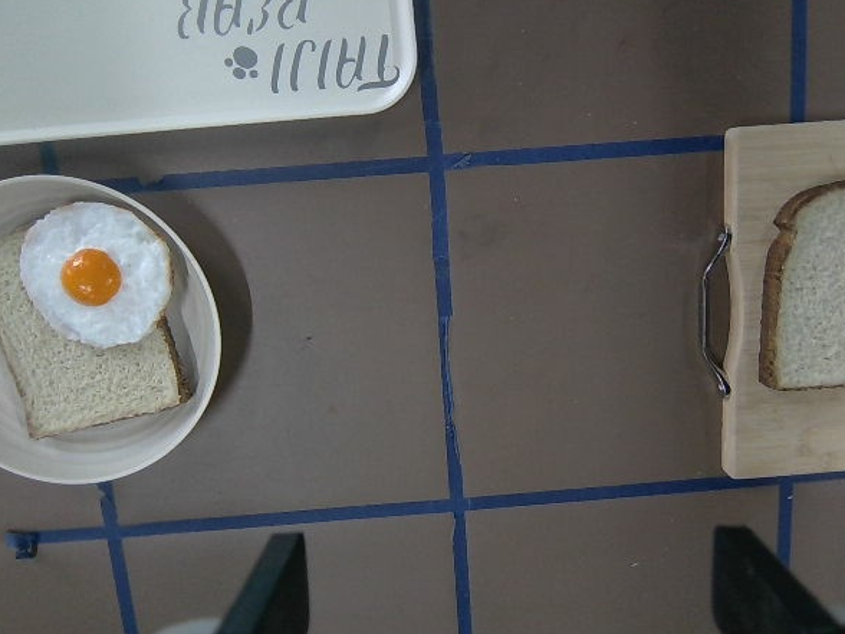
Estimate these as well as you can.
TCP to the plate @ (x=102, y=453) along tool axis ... 275 mm
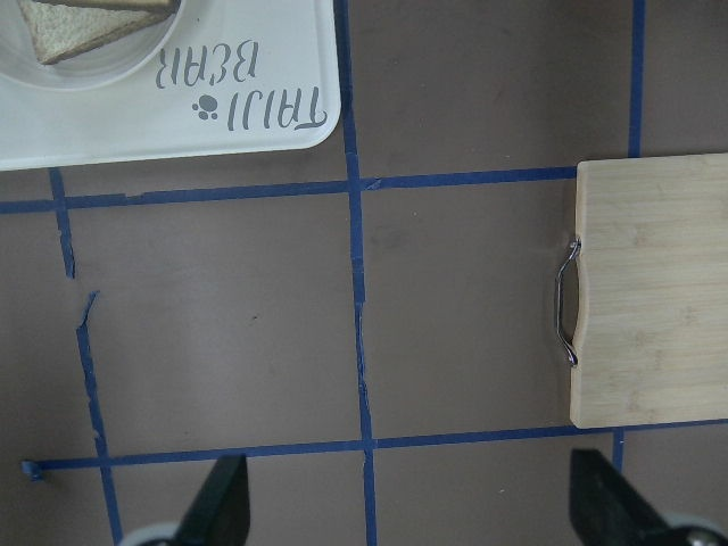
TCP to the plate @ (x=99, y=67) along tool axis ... 277 mm
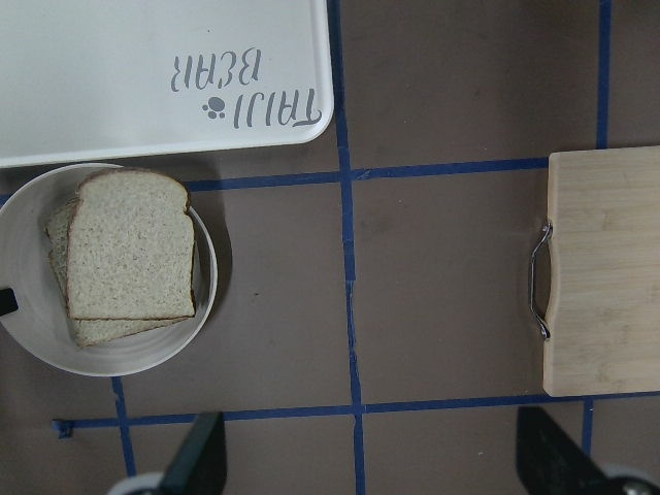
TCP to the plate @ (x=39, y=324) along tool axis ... 295 mm
